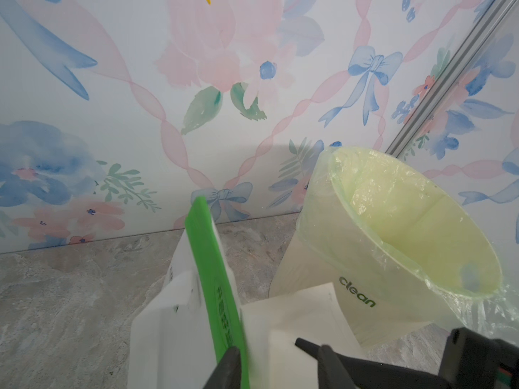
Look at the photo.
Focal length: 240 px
how far from the bin at (312, 270) are the gripper tips right now
(A) 81.2 centimeters (B) 24.9 centimeters (C) 146.7 centimeters (D) 44.9 centimeters
(B) 24.9 centimeters
